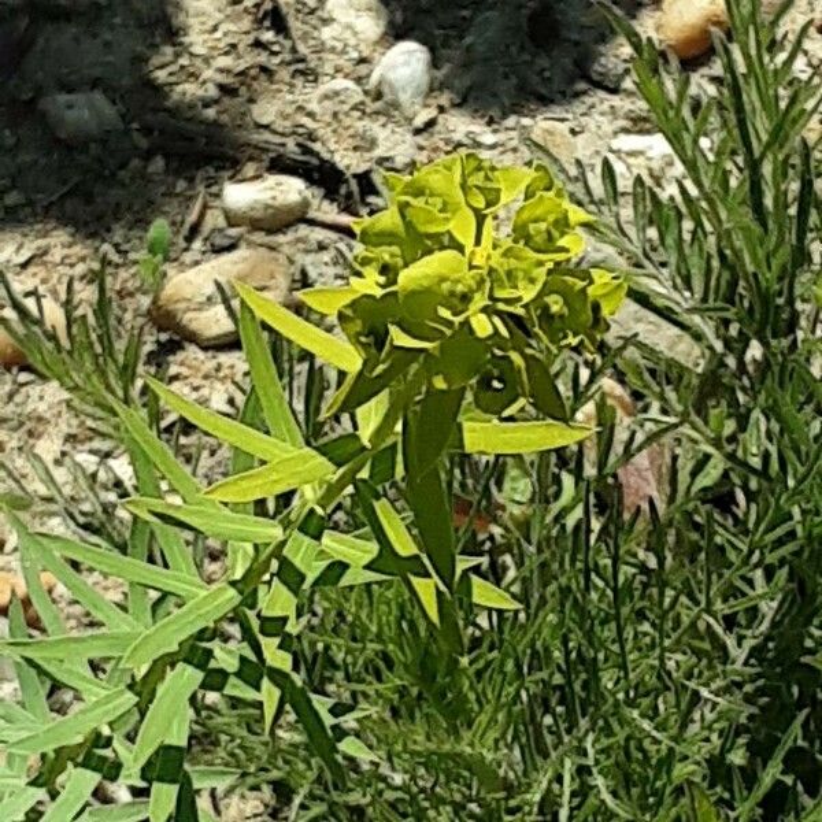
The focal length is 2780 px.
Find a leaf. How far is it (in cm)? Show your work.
Pixel: (128, 567)
Edges: (40, 537), (207, 589)
Span in pixels = sqrt((207 - 40)^2 + (589 - 537)^2) = 175 px
True span ≈ 3.1 cm
Distance = focal length * true span / span in pixels = 2780 * 3.1 / 175 = 49.2 cm
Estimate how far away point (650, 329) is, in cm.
72.6
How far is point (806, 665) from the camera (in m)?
0.567
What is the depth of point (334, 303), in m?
0.432
